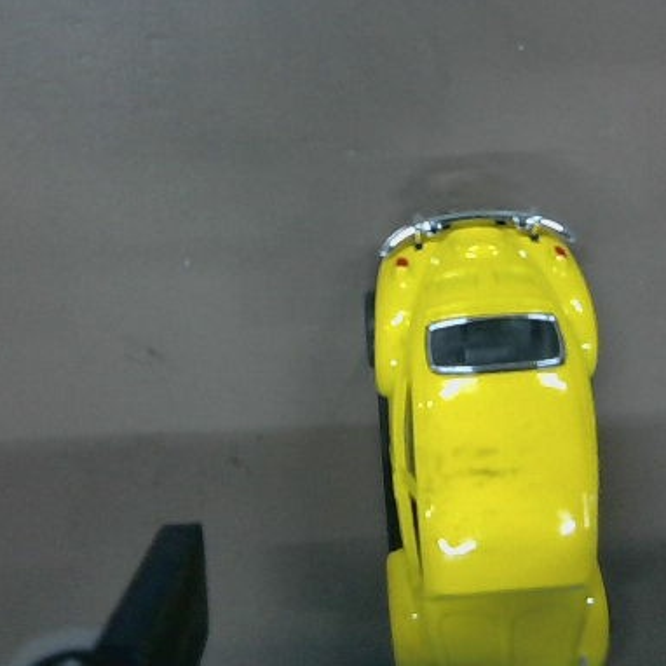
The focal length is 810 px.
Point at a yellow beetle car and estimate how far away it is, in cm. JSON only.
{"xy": [482, 312], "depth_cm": 15.5}
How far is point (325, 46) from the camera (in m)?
0.178
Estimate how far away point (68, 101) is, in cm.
17.9
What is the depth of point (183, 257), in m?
0.184
